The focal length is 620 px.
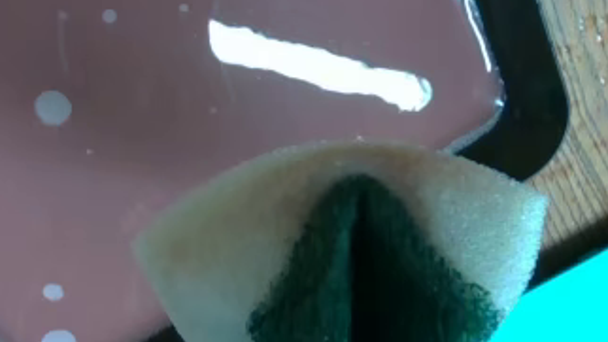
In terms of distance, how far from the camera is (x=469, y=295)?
7.1 centimetres

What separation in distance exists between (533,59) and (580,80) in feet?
0.200

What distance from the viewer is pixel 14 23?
8.55 inches

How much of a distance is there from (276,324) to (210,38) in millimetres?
184

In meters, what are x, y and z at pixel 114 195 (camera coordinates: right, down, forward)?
(-0.075, 0.010, 0.247)

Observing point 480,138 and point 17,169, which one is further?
point 480,138

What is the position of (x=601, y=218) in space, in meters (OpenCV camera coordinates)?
(0.160, 0.025, 0.321)

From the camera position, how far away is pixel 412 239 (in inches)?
2.81

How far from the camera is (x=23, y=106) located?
22.8 centimetres

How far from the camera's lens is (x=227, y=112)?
247 mm

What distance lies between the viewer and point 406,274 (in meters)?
0.070

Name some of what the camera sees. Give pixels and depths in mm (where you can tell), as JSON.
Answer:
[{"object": "folded green-and-cream sponge", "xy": [344, 291]}, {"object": "dark red tray", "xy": [27, 104], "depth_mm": 228}]

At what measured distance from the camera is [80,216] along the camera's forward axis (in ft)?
0.810

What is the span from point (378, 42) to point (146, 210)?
0.384 ft

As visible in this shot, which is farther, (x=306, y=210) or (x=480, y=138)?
(x=480, y=138)

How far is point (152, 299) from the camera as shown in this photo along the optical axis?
26.8 centimetres

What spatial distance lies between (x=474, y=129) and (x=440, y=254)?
0.215m

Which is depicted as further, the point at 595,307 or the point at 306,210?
the point at 595,307
